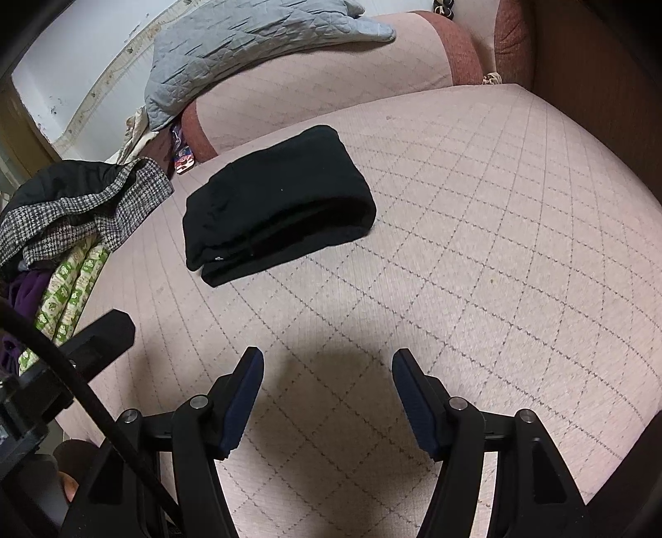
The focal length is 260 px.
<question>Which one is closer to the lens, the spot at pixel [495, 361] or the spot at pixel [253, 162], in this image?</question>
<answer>spot at pixel [495, 361]</answer>
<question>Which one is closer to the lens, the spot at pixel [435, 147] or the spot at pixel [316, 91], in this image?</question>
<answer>spot at pixel [435, 147]</answer>
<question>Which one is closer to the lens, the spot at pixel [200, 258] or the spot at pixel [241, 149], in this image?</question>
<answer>spot at pixel [200, 258]</answer>
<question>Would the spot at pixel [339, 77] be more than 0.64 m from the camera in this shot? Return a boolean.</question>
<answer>false</answer>
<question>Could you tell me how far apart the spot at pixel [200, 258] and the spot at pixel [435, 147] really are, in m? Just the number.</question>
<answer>0.300</answer>
